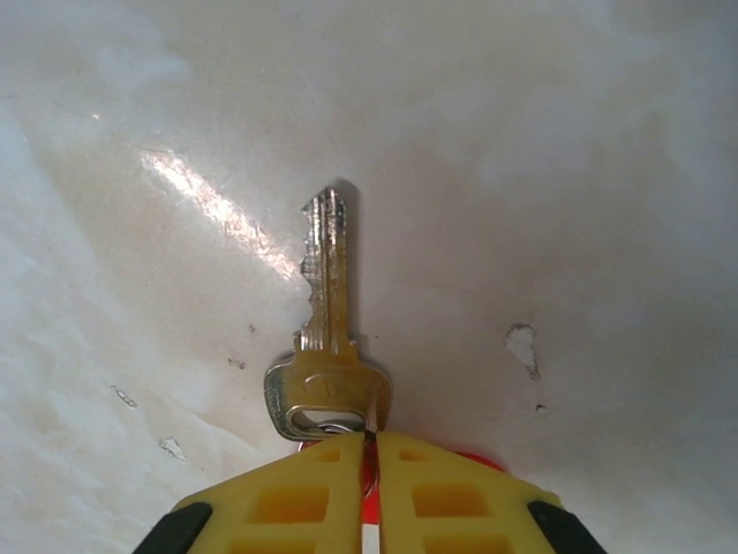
Prompt: what depth is the single silver key at (329, 290) at
(Unit: m)
Response: 0.083 metres.

Prompt: Checking: how far is the spot at (706, 261) from my camera right now (m)?
Response: 0.073 metres.

Prompt: Tell me how far into the scene the spot at (288, 140) sits, measured from the camera. (Unit: m)
Response: 0.074 metres.

Prompt: Please give distance of the single silver key at (329, 290) from the spot at (706, 261). (Unit: m)
Response: 0.063 metres.

Prompt: Report the depth value at the spot at (618, 103). (Unit: m)
Response: 0.066 metres.

